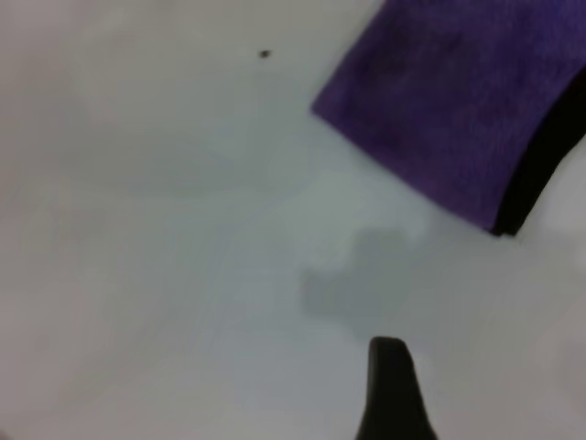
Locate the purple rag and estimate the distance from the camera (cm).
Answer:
(458, 110), 26.1 cm

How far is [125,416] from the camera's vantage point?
0.302 m

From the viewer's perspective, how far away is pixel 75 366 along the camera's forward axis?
303mm

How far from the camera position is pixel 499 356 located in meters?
0.277

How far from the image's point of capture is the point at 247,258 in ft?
0.944

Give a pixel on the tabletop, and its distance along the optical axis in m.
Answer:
(137, 275), 0.295 m

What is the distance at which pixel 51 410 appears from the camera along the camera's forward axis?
0.307 meters

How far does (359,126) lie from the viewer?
27.1cm

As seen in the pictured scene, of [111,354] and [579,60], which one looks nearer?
[579,60]

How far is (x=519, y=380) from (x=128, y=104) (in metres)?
0.241

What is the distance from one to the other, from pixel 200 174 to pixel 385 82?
0.336 feet

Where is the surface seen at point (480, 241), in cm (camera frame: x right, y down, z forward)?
(9.4, 0.8, 27.4)

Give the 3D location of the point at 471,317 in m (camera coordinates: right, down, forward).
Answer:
(0.091, 0.046, 0.278)

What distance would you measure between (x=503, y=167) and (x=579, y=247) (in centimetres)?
5.5

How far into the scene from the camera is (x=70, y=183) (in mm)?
295

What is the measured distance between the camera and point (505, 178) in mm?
261

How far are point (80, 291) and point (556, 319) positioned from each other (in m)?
0.243
